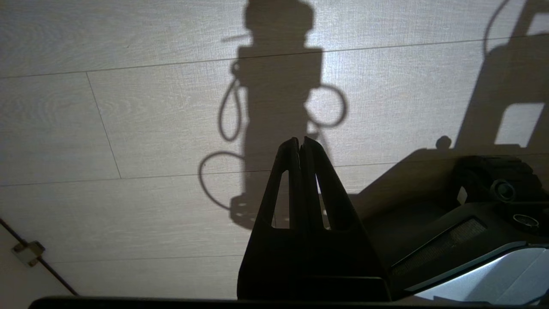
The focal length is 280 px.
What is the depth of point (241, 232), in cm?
56.8
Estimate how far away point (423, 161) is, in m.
0.49
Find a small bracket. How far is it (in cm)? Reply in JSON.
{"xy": [28, 252], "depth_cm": 57.6}
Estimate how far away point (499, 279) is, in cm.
27.4
